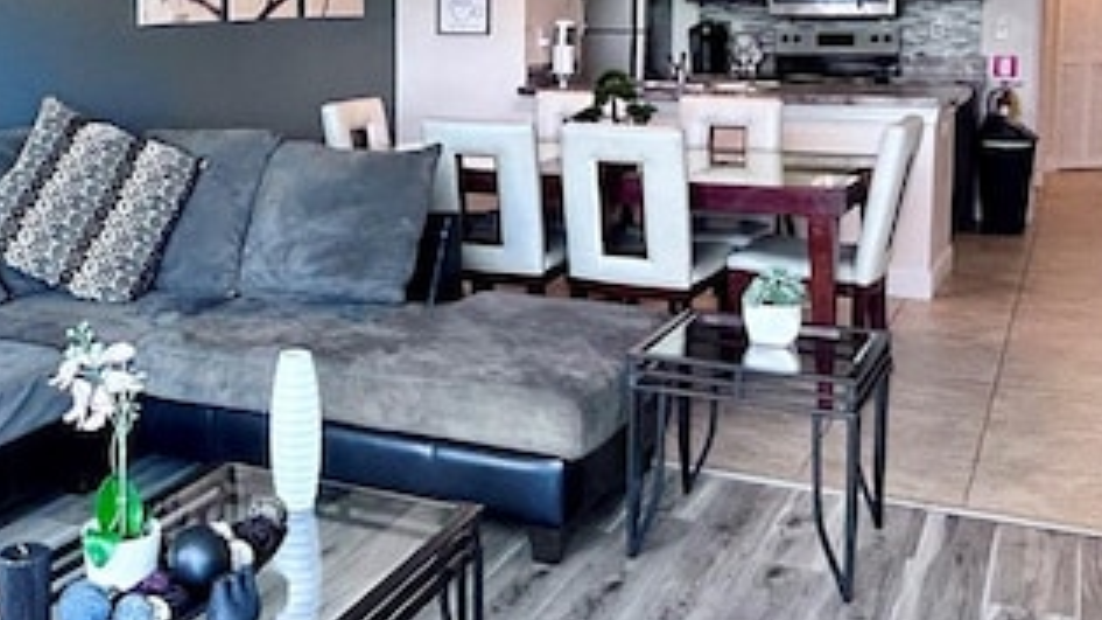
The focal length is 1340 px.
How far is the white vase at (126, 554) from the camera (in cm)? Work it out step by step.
Endpoints: (83, 551), (160, 551)
Actual span ≈ 12.3 cm
Apparent span = 160 - 83 = 77 px
Distance from the camera = focal length × actual span / apparent span = 1340 × 12.3 / 77 = 214.1 cm
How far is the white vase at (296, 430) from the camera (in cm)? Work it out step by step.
Endpoints: (296, 347), (296, 514)
Actual span ≈ 29.9 cm
Apparent span = 514 - 347 = 167 px
Distance from the camera = focal length × actual span / apparent span = 1340 × 29.9 / 167 = 239.9 cm
